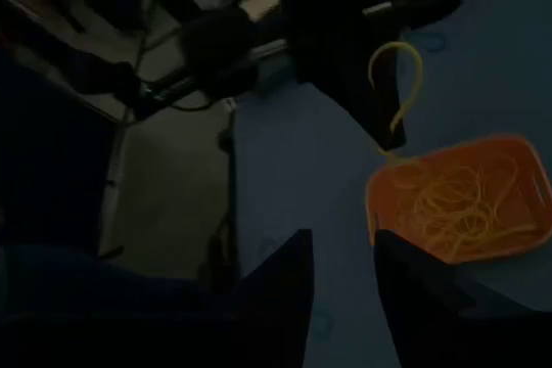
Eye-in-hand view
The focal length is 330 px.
For the orange basket at (463,199), the width is 11cm.
Along the camera's viewing axis, the orange basket at (463,199) is 33cm out.
